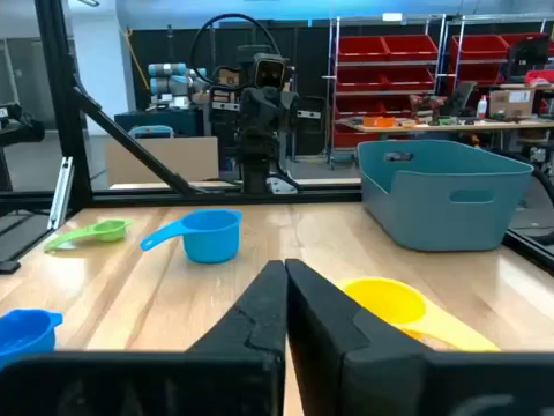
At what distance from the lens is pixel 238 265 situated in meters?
0.510

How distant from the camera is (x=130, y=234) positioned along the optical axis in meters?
0.610

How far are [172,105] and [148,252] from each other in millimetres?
2291

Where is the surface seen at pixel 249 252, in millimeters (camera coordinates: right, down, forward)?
(-41, 65, 549)

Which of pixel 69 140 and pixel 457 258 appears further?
pixel 69 140

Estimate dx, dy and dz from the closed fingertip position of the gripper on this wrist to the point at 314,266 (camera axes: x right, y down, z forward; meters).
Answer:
(0.048, 0.059, 0.399)

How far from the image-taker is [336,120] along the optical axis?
3.877 m

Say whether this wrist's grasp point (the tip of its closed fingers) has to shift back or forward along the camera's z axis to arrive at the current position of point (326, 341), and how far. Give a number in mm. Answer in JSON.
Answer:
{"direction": "back", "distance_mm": 43}

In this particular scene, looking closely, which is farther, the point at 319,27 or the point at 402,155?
the point at 319,27

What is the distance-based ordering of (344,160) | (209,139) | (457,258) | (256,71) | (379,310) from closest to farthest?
1. (379,310)
2. (457,258)
3. (256,71)
4. (209,139)
5. (344,160)

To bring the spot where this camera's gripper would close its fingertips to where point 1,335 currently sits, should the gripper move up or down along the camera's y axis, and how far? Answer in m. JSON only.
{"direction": "down", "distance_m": 0.101}

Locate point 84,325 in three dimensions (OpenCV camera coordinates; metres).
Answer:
(-0.205, 0.125, 0.379)

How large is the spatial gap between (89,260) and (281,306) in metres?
0.524

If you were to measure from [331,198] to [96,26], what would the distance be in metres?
4.722

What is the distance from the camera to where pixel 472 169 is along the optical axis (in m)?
0.635

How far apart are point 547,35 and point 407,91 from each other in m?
1.286

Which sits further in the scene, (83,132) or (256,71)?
(83,132)

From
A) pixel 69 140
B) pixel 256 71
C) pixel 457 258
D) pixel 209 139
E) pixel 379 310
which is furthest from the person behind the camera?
pixel 209 139

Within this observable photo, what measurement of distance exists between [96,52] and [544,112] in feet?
15.715

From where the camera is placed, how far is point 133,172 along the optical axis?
6.743 feet

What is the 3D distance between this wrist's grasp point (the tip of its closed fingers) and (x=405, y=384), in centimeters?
6.9

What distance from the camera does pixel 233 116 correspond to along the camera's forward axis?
585mm

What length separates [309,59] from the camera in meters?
4.116

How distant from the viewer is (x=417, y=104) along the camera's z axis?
3.314m

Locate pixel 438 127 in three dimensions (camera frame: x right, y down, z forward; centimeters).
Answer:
(121.5, -61.2, 294.7)

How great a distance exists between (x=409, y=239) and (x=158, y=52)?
4.270 meters

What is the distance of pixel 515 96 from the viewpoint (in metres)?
3.304
